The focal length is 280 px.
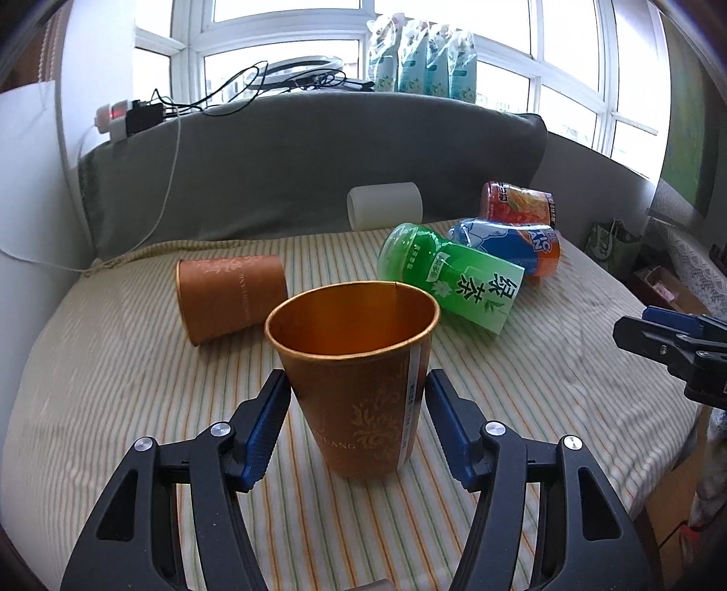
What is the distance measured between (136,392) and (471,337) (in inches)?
11.32

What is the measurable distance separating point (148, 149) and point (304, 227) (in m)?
0.287

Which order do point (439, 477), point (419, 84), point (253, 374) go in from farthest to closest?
point (419, 84)
point (253, 374)
point (439, 477)

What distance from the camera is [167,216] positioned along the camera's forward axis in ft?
1.136

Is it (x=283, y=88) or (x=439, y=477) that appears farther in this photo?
(x=283, y=88)

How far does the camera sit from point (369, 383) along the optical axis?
0.295ft

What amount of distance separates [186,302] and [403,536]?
0.660 ft

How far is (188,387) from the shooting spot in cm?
18.0

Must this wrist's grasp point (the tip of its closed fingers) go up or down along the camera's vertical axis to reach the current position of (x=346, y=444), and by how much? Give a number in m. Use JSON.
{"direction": "down", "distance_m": 0.025}

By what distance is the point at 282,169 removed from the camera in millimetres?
357

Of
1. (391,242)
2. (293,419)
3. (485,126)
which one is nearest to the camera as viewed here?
(293,419)

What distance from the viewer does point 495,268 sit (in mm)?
197

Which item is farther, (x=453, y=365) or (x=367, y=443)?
(x=453, y=365)

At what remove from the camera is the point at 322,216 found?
407mm

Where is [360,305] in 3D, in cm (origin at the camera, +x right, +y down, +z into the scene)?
(0.1, 0.1, 14.2)

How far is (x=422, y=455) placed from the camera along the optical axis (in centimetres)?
14.6

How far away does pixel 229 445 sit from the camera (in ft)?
0.232

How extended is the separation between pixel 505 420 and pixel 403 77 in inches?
24.92

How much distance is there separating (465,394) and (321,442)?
11.0cm

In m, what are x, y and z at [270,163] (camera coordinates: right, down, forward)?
(-0.125, -0.196, 0.347)

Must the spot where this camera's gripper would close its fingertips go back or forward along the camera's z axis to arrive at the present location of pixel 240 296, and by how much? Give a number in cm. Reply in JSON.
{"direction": "forward", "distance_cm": 6.4}

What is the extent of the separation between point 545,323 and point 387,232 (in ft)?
0.770

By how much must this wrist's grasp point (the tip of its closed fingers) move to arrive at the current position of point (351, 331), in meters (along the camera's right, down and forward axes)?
(-0.004, -0.020, 0.015)

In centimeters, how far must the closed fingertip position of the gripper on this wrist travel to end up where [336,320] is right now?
3.0

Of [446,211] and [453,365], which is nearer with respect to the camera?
[453,365]

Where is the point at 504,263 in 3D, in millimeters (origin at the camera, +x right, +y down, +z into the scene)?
(115, -31, 199)

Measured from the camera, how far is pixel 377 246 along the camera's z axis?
34.4 cm
